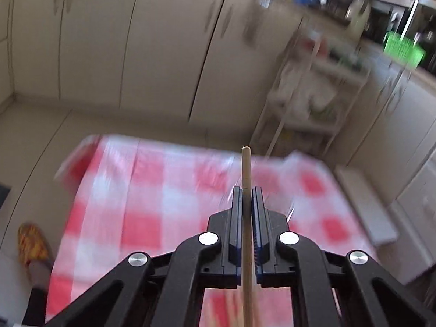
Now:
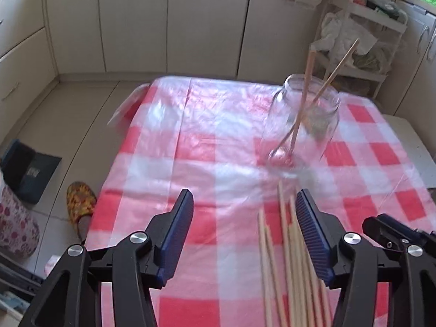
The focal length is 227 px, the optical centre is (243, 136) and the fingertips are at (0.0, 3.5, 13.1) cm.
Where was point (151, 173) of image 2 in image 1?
[98, 260]
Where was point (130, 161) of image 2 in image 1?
[77, 243]
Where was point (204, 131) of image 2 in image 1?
[150, 212]
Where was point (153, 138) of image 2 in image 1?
[99, 218]
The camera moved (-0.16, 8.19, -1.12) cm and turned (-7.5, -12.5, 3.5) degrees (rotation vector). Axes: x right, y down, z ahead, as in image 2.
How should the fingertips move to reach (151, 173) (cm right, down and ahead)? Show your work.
Same point in image 1: (98, 260)
Lens distortion: too large to triangulate
Depth ≈ 26.2 cm
Right of the camera ≈ -11.3 cm
Down from the camera ≈ 4.6 cm
From the fingertips = (right, down, depth) - fingertips = (-11.3, 4.6, 26.2) - (0.0, 3.5, 13.1) = (-11.3, 1.1, 13.1) cm
Would the fingertips close on that exact spot? no
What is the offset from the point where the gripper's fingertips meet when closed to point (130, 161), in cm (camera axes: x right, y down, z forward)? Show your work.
Same point in image 1: (77, 243)
Lens distortion: too large to triangulate
Depth ≈ 26.8 cm
Right of the camera ≈ -14.6 cm
Down from the camera ≈ 3.2 cm
From the fingertips = (right, down, depth) - fingertips = (-14.6, 3.2, 26.8) - (0.0, 3.5, 13.1) = (-14.6, -0.3, 13.7) cm
Would the fingertips close on that exact spot? no
